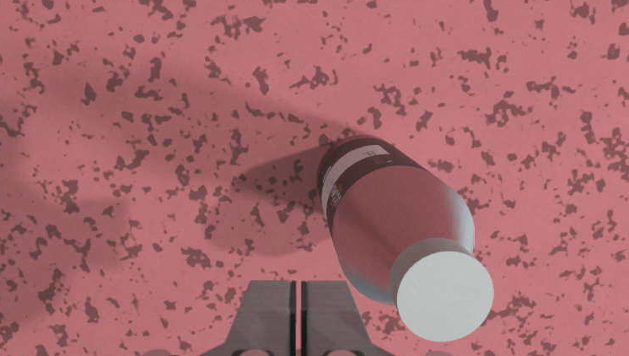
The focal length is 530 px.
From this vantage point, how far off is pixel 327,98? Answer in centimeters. 31.6
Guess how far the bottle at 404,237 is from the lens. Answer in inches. 7.1
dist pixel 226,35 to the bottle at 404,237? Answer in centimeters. 18.1
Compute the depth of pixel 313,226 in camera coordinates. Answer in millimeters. 333
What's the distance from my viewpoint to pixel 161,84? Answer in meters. 0.308
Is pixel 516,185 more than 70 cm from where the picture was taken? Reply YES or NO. NO
